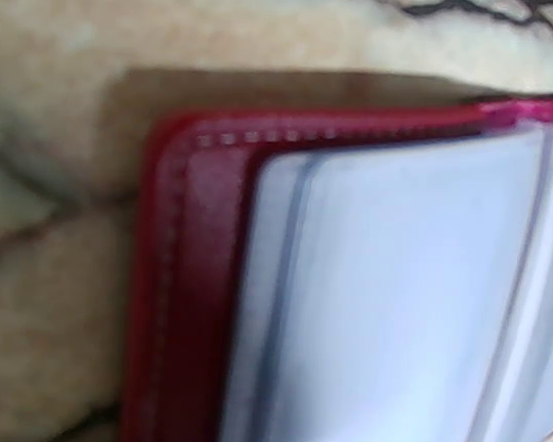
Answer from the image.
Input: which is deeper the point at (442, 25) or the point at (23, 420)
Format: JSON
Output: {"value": "point at (442, 25)"}
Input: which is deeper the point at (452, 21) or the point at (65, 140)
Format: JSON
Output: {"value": "point at (452, 21)"}
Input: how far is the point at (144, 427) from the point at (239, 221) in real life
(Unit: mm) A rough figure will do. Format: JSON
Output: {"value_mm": 30}
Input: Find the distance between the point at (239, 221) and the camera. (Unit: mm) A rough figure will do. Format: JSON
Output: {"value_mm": 81}
